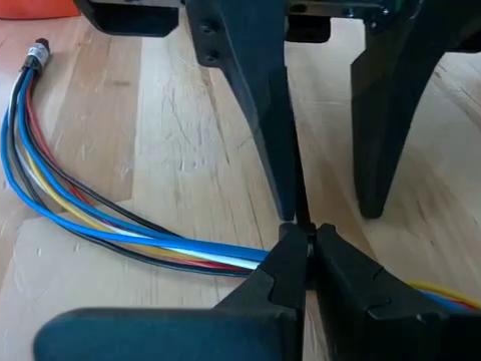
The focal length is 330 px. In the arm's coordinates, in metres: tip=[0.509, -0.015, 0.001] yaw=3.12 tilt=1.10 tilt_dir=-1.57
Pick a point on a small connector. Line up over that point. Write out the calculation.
Small connector: at (38, 55)
Going straight down, the gripper lands at: (305, 257)
Offset right in the picture: about -0.165 m
Offset up in the picture: about 0.145 m
Picture right, in the arm's axes = (cos(yaw), sin(yaw)) = (cos(3.12), sin(3.12)) = (-1.000, 0.022)
Picture up, in the arm's axes = (-sin(yaw), cos(yaw)) = (-0.022, -1.000)
Move = offset right * picture right + offset up * picture up = -0.165 * (-1.000, 0.022) + 0.145 * (-0.022, -1.000) = (0.162, -0.149) m
Target = tip + move = (0.509, -0.015) + (0.162, -0.149) = (0.671, -0.164) m
Distance to move = sqrt(0.162^2 + (-0.149)^2) = 0.220 m
Lined up already (within 0.02 m)? 0.220 >= 0.02, so no
